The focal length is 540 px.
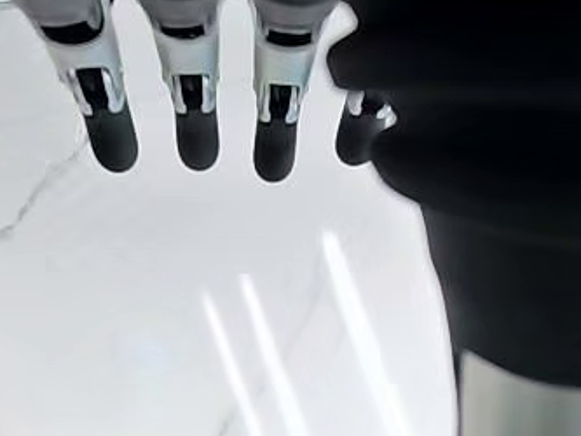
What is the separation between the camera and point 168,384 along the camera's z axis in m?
0.780

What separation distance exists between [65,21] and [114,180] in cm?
73.8

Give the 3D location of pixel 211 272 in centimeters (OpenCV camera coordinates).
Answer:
(-12.9, 8.8, 84.9)

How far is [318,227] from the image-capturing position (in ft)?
3.109

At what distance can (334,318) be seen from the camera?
0.918 metres

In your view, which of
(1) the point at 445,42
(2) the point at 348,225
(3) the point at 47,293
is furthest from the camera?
(2) the point at 348,225

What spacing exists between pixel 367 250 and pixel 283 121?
0.821 m

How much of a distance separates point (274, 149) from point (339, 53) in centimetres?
12.1

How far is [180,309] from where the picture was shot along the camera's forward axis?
815mm

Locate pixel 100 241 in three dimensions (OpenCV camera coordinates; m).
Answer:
(-0.285, 0.035, 0.791)

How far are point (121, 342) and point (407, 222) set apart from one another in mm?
563

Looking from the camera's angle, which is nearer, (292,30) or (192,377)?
(292,30)

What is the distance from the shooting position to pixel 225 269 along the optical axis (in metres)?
0.860

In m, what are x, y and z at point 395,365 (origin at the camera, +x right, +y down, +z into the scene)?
(0.184, 0.264, 0.943)

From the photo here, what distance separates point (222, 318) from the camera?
0.837 metres

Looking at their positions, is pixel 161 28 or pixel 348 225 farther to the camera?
pixel 348 225

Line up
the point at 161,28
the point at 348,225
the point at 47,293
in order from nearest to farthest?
the point at 161,28, the point at 47,293, the point at 348,225

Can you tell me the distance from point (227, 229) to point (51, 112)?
0.313 meters

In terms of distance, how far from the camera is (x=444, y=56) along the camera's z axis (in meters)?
0.052

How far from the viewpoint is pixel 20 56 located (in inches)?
31.97

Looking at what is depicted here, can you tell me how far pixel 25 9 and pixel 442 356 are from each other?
0.985 m

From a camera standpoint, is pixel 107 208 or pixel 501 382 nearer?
pixel 501 382

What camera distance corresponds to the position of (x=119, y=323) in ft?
2.537
